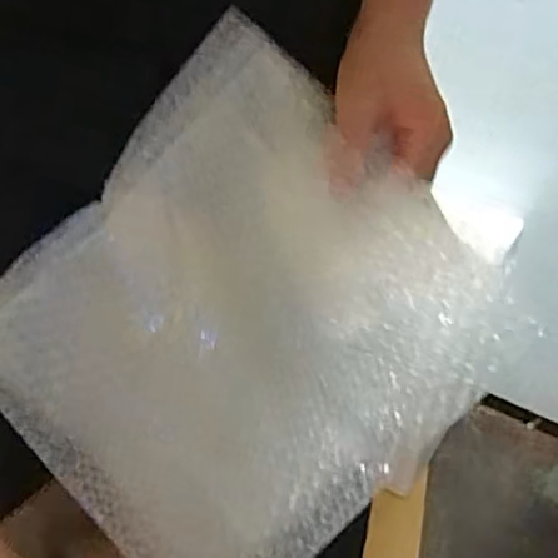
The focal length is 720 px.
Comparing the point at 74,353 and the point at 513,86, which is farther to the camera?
the point at 513,86

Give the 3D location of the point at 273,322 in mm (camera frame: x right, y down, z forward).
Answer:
(-5, 25, 459)

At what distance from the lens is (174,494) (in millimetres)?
475

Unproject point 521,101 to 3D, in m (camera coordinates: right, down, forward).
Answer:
(0.312, -0.234, 0.939)

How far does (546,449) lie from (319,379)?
82.8cm

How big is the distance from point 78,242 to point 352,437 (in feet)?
0.708

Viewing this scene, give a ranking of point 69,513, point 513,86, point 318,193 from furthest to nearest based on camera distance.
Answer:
1. point 513,86
2. point 69,513
3. point 318,193

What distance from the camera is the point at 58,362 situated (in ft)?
1.545

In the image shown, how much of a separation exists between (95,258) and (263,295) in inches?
4.51

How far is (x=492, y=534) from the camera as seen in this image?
1053 mm

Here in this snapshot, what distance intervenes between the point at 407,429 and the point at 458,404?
34mm

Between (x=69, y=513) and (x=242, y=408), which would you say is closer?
(x=242, y=408)

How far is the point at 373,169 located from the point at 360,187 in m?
0.012

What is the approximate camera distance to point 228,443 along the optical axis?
0.476 metres

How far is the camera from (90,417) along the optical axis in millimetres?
471

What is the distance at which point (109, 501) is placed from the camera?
1.543 feet

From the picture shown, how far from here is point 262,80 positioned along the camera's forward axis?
44.3 cm

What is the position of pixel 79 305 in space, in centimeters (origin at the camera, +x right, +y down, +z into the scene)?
(-13.3, 1.6, 47.3)

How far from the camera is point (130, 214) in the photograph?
47.2 centimetres

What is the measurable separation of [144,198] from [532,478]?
87.1cm

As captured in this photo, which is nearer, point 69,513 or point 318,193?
point 318,193

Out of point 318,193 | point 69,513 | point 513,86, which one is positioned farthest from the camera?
point 513,86

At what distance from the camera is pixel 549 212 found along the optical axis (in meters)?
0.987
